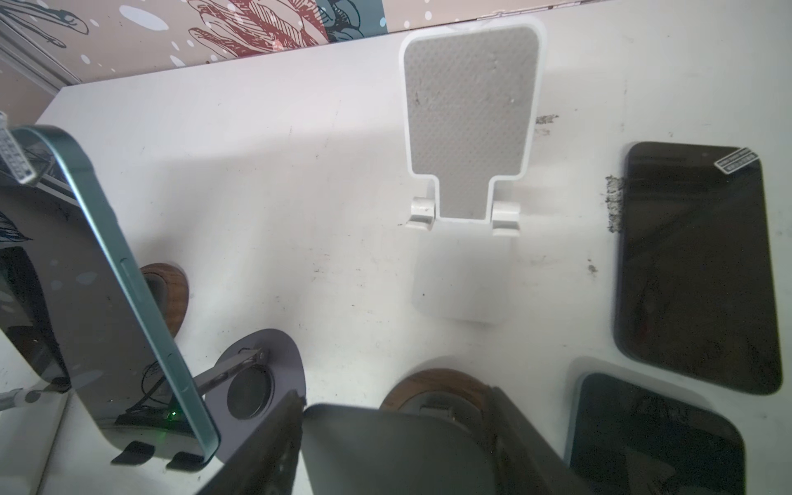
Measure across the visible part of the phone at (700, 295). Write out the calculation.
Actual size: about 14.7 cm
Edge pixels: (697, 378), (706, 145)
Apparent size = sqrt((706 - 697)^2 + (378 - 145)^2) = 233 px
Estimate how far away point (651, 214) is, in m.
0.19
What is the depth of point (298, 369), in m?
0.21
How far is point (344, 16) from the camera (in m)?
0.37
